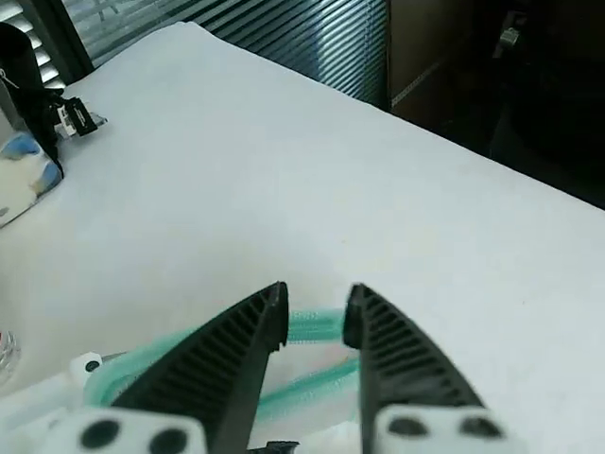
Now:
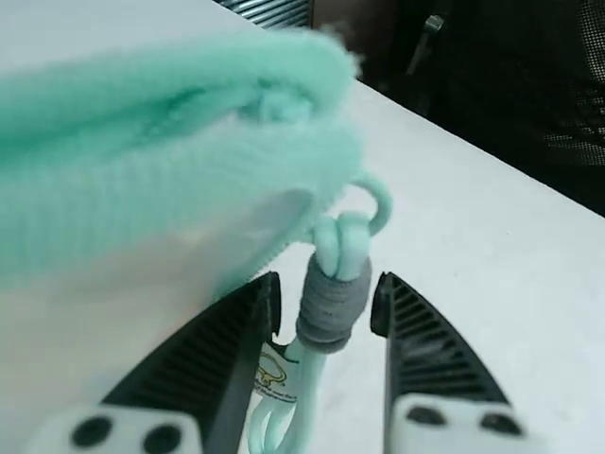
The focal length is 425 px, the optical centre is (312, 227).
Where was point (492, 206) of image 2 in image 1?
[552, 231]
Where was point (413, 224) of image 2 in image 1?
[482, 255]
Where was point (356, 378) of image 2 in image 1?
hidden
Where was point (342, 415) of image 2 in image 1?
hidden
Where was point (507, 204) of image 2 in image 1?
[565, 228]
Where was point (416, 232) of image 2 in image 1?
[484, 261]
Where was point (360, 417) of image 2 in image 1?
hidden
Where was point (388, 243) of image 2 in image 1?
[461, 273]
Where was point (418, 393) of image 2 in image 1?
on the gripper
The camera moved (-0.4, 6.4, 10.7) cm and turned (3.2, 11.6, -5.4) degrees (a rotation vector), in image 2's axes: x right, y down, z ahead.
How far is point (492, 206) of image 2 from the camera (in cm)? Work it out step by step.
In image 1: (552, 231)
Lens distortion: small
Without the rotation = (552, 231) rotated by (-3.2, -11.6, 5.4) degrees = (447, 270)
Disparity in y = 270 - 206 = 64 px
Pixels from centre = 270 - 227 = 43 px
Depth = (focal length * move down - pixels from centre * move ahead) / disparity = (425 * 6.4 - 43 * 10.7) / 64 = (2720 - 460.1) / 64 = 2259.9 / 64 = 35.3 cm
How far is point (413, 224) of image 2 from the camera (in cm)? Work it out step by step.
In image 1: (482, 255)
Lens distortion: small
Without the rotation = (482, 255) rotated by (-3.2, -11.6, 5.4) degrees = (385, 288)
Disparity in y = 288 - 224 = 64 px
Pixels from centre = 288 - 227 = 61 px
Depth = (focal length * move down - pixels from centre * move ahead) / disparity = (425 * 6.4 - 61 * 10.7) / 64 = (2720 - 652.7) / 64 = 2067.3 / 64 = 32.3 cm
